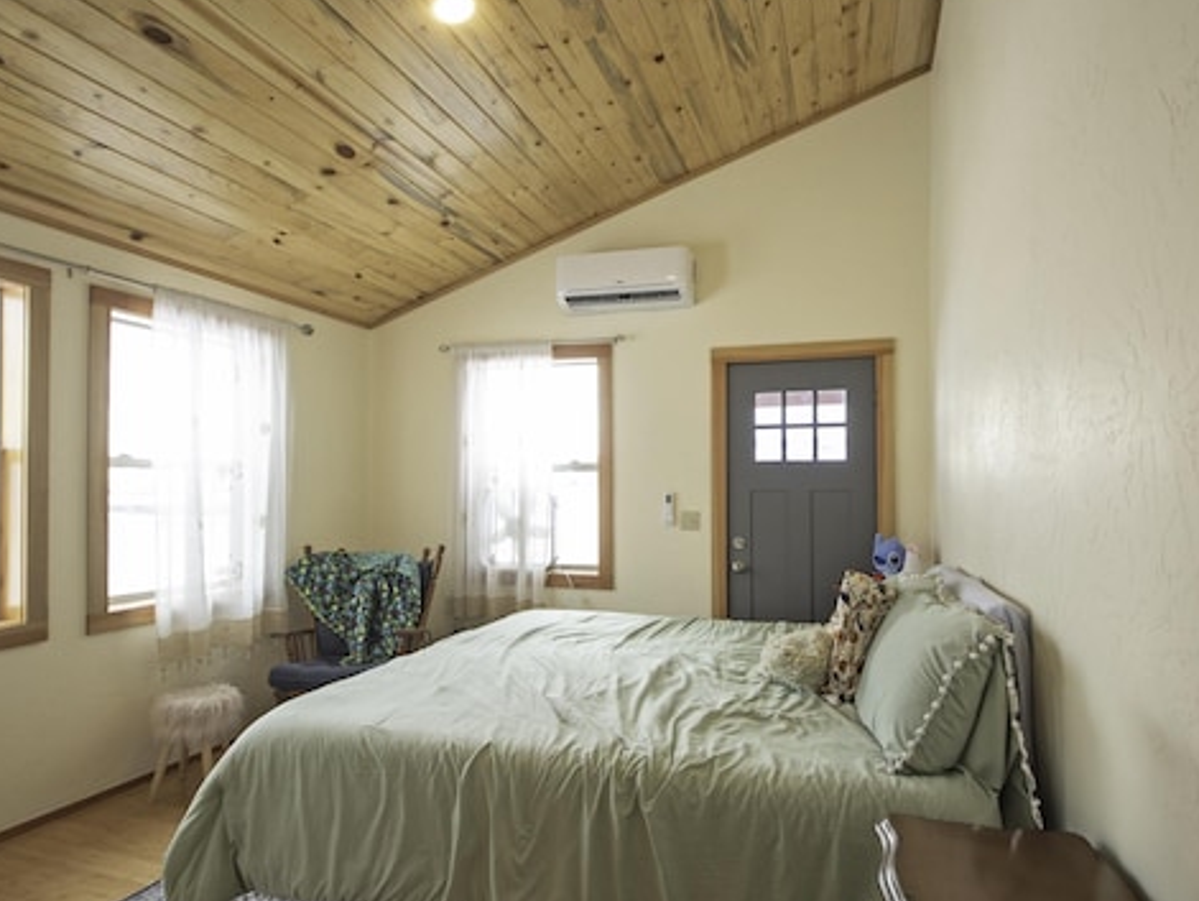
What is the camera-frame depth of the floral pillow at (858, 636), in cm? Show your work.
Edges: (876, 574), (826, 697)
True size across the view ≈ 39.8 cm
Apparent size = √((876 - 826)² + (697 - 574)²) = 133 px
Focal length ≈ 670 px
Distance = focal length × true size / apparent size = 670 × 39.8 / 133 = 200.5 cm
